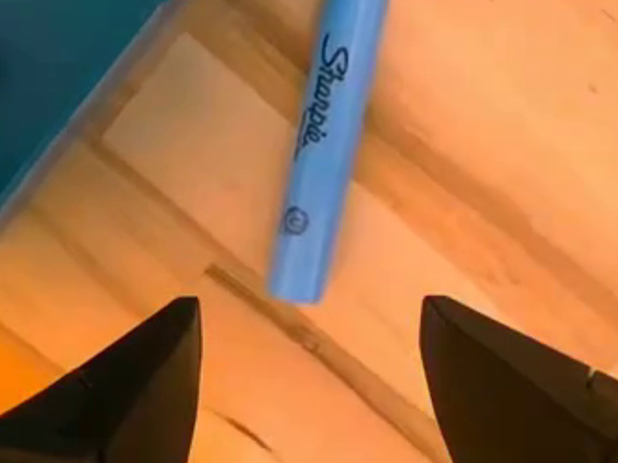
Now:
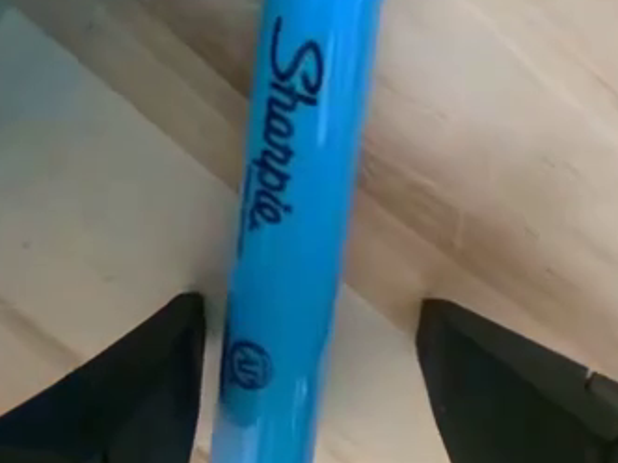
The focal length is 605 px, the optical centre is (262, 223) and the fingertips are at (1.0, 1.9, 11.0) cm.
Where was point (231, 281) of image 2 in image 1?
[290, 175]
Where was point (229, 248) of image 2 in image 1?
[291, 157]
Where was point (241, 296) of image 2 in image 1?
[295, 182]
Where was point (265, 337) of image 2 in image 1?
[306, 205]
